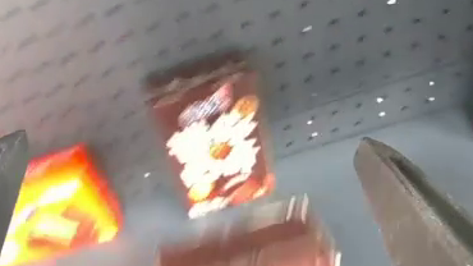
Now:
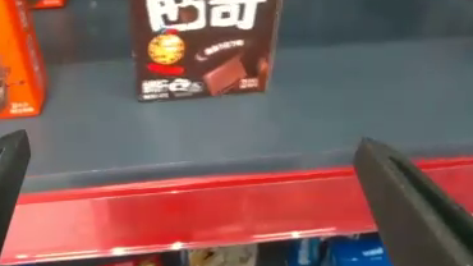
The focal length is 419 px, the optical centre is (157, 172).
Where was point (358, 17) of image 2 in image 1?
hidden
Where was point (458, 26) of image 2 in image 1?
out of view
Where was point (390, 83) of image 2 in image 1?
out of view
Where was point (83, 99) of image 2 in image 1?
out of view
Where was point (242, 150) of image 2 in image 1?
out of view
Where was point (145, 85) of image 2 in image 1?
out of view
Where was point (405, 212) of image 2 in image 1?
on the gripper
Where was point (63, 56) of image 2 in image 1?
out of view
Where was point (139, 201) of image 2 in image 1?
out of view
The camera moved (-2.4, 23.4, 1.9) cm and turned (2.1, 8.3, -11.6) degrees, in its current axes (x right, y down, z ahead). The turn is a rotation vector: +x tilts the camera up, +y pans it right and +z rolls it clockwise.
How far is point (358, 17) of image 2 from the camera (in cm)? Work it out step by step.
In image 1: hidden, so can't triangulate
Depth ≈ 37.8 cm
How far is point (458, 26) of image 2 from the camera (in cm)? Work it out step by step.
In image 1: out of view, so can't triangulate
Depth ≈ 36.0 cm
